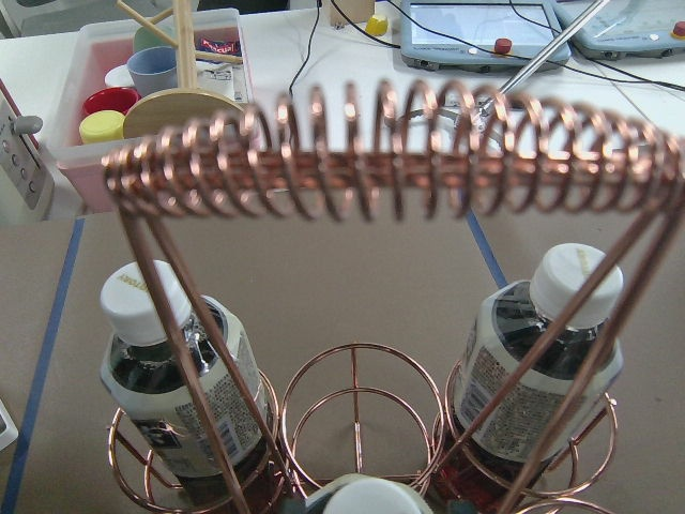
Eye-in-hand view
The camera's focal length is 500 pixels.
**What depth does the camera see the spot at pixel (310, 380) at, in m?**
0.398 m.

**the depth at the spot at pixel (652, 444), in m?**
0.359 m.

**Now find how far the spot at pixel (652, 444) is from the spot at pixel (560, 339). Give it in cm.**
23.3 cm.

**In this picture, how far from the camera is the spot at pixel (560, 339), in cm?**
20.1 cm.

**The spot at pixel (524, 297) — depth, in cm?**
21.6 cm.

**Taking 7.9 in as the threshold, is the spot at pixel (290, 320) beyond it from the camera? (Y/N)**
Y.

